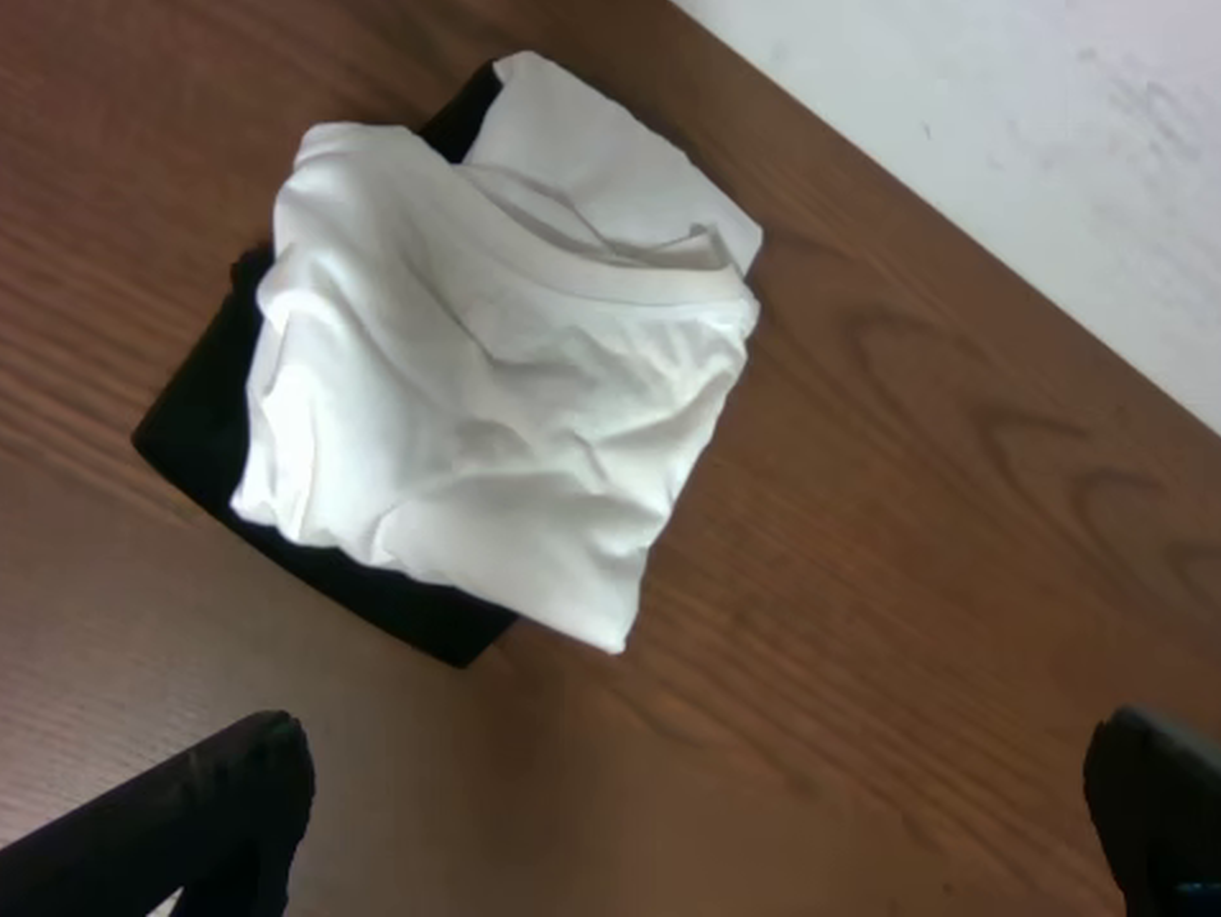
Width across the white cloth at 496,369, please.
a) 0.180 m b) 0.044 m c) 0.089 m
a
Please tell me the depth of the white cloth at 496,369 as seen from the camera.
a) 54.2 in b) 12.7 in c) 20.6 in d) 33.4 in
b
